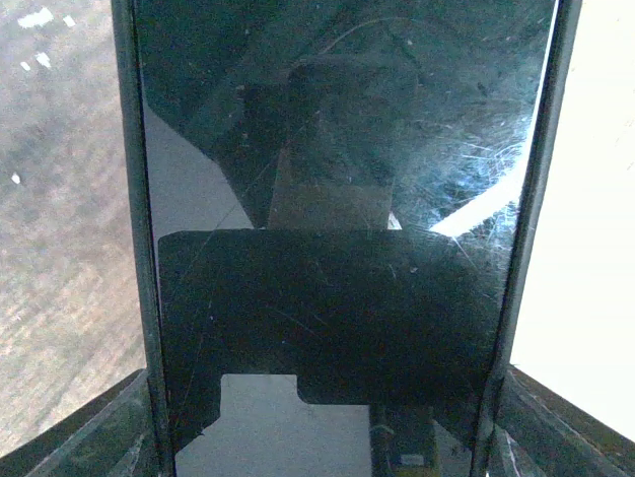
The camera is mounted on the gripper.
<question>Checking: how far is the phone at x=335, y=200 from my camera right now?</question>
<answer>About 7.2 cm</answer>
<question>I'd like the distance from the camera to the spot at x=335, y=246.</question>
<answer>About 7.4 cm</answer>
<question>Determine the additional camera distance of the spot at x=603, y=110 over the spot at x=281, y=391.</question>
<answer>About 10.3 cm</answer>
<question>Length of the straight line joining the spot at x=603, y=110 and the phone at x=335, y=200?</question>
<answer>About 18.0 cm</answer>
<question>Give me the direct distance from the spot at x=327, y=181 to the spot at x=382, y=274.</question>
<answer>About 2.1 cm</answer>
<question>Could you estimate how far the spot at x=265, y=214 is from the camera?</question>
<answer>About 7.3 cm</answer>
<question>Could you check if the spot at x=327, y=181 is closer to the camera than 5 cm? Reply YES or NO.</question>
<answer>NO</answer>
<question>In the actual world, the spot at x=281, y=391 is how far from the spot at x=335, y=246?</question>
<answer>About 3.3 cm</answer>
